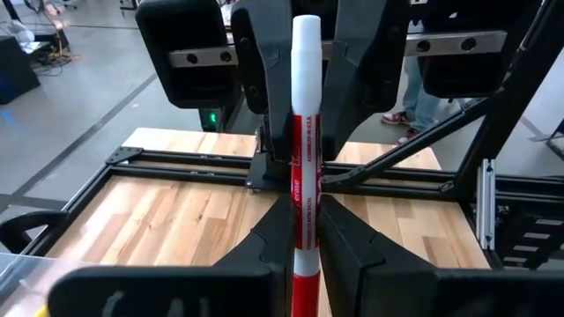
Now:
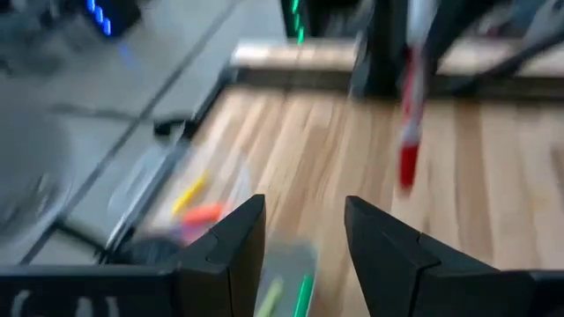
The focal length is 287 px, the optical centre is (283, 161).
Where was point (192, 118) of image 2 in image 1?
[63, 209]
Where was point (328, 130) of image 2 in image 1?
[224, 224]
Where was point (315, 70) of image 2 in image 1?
[215, 159]
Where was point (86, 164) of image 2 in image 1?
out of view
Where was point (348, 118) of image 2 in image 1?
[246, 211]
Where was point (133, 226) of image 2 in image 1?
out of view
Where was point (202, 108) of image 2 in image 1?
[78, 198]
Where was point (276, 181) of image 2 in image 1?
hidden
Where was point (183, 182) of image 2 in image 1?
[28, 300]
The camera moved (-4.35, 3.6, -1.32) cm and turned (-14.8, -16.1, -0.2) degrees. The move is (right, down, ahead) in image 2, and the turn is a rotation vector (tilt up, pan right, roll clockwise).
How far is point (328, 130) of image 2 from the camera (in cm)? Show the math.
Same point in image 1: (224, 224)
Lens distortion: small
Corrected for the turn = (224, 224) rotated by (14.8, 16.1, 0.2) degrees = (306, 148)
Shift in x = 306 - 328 = -22 px
Pixels from centre = 306 - 283 = 23 px
Depth = (focal length * move right - pixels from centre * move ahead) / shift = (287 * (-4.35) - 23 * (-1.32)) / (-22) = (-1248.45 - (-30.36)) / (-22) = -1218.09 / (-22) = 55.4 cm
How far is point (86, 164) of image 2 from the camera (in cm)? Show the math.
Same point in image 1: out of view, so can't triangulate
Depth by eye ~ 197.3 cm
